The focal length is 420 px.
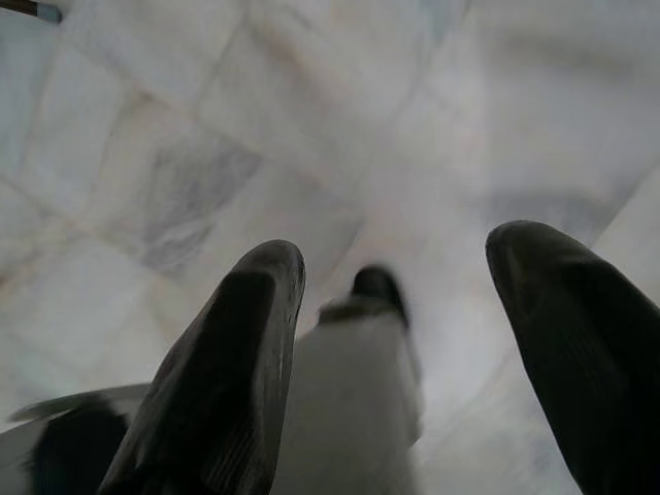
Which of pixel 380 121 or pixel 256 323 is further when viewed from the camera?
pixel 380 121

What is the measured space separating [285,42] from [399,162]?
0.25m

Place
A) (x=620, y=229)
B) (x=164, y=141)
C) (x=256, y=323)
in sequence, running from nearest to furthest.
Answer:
(x=256, y=323) → (x=620, y=229) → (x=164, y=141)

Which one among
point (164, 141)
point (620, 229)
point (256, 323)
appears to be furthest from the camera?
point (164, 141)

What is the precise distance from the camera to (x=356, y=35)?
0.61 m

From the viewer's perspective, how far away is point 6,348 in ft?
2.57

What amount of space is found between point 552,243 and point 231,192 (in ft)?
1.98

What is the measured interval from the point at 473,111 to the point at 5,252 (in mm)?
834

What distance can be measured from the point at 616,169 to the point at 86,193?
2.671 ft

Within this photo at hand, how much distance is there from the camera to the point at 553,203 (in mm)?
581

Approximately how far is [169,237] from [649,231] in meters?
0.70

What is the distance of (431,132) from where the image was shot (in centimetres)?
59.5

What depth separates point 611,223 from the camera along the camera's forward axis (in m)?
0.57

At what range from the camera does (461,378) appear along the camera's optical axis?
60.9 cm

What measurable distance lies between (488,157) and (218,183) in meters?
0.41

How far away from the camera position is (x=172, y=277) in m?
0.68

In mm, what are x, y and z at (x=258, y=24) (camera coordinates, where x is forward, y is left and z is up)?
(630, 111, 332)

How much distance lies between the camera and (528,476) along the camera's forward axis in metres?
0.61

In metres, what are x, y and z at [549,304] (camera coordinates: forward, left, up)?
(0.073, -0.038, -0.011)

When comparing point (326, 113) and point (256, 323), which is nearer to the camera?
point (256, 323)

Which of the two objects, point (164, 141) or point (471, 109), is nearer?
point (471, 109)

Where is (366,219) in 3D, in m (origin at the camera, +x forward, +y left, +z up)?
(0.619, -0.052, 0.034)

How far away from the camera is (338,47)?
2.009 feet
